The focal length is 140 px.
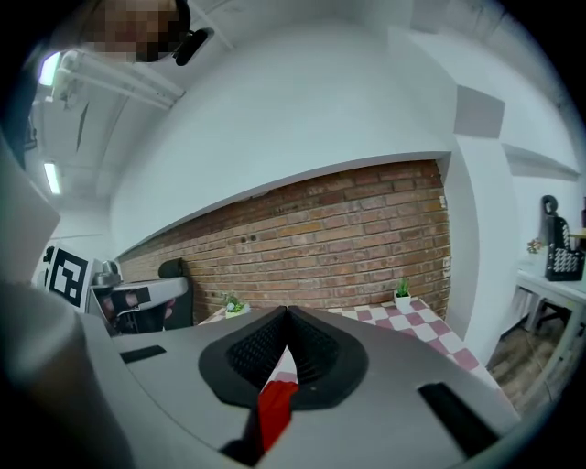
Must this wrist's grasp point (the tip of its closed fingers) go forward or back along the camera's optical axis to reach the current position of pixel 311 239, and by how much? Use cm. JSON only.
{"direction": "forward", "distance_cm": 57.7}

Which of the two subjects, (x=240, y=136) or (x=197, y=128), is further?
(x=197, y=128)

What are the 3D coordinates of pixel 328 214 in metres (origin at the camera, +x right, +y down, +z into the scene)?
(0.188, -0.117, 0.650)

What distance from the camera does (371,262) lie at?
60.4 cm

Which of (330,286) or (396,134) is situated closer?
(396,134)

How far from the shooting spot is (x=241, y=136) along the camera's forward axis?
59.8 centimetres

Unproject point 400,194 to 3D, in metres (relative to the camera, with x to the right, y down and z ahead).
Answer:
(0.527, -0.211, 0.536)

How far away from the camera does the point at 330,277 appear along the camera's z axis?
2.192 feet

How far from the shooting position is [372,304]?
60.4 centimetres

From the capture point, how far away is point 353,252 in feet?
2.06

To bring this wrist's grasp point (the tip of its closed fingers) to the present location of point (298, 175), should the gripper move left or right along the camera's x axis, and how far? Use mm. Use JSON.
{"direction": "right", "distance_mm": 43}

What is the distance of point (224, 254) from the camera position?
0.85m

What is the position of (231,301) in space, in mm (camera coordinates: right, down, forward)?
(-310, 335, 667)

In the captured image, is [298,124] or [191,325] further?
[191,325]

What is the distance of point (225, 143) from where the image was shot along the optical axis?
0.63 m

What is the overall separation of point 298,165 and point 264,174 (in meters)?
0.16

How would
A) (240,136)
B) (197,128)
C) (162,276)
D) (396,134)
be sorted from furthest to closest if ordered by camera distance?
(162,276), (197,128), (240,136), (396,134)

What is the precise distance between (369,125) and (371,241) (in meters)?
0.52

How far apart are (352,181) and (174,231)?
141.2 centimetres

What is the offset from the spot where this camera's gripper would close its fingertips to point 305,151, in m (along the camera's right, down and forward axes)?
(0.073, -0.418, 0.412)

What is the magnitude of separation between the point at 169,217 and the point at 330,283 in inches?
46.20

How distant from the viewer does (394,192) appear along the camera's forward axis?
54.5 cm

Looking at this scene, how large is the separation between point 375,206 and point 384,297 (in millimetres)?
455

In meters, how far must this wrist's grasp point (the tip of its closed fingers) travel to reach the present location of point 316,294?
0.66

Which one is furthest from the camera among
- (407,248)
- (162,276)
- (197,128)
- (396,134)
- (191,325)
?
(162,276)

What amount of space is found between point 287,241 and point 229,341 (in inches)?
26.31

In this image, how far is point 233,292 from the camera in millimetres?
862
